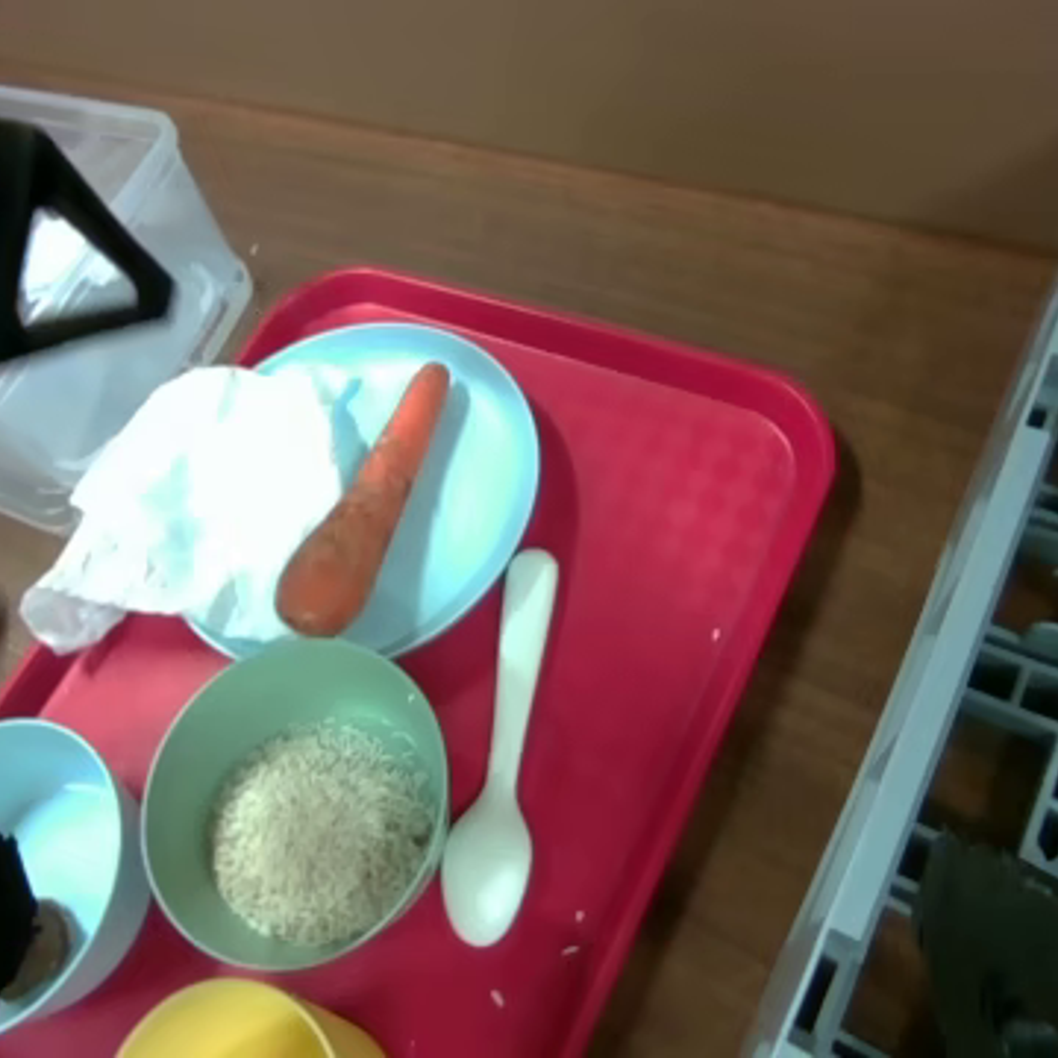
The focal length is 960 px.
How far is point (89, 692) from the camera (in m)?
0.445
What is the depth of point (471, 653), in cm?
40.3
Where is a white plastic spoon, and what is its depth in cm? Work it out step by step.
Position in the image: (486, 850)
Edges: (469, 941), (553, 562)
Apparent span = √((553 - 469)² + (941 - 562)²) = 388 px
Physical span ≈ 15.2 cm
Depth = focal length × physical span / apparent span = 960 × 15.2 / 388 = 37.6 cm
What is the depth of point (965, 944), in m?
0.087
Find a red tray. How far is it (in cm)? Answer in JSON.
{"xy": [689, 451], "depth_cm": 42.4}
